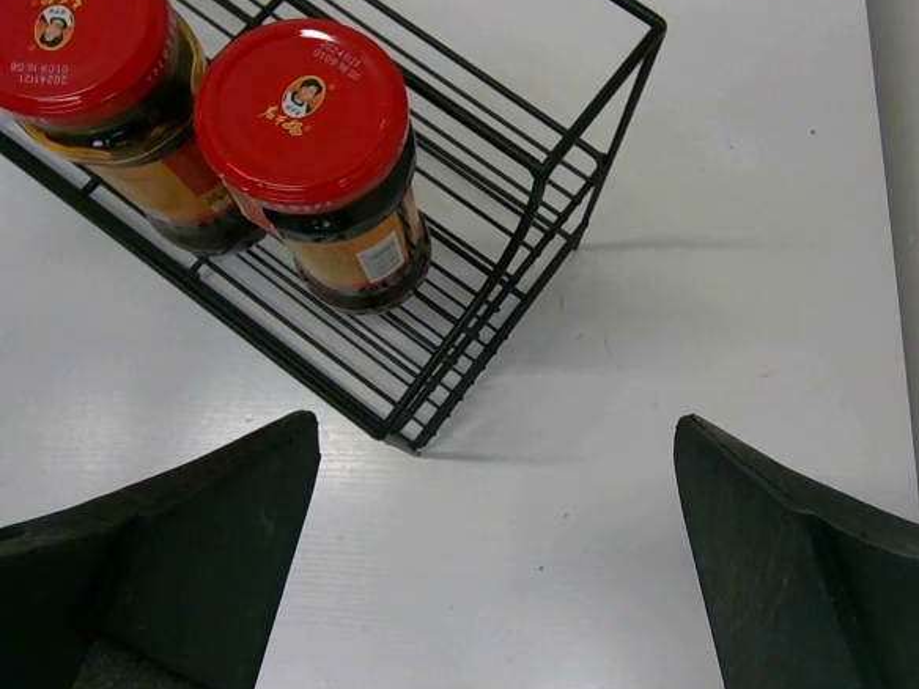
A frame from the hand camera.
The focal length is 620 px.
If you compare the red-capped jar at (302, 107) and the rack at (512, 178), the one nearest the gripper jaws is the red-capped jar.
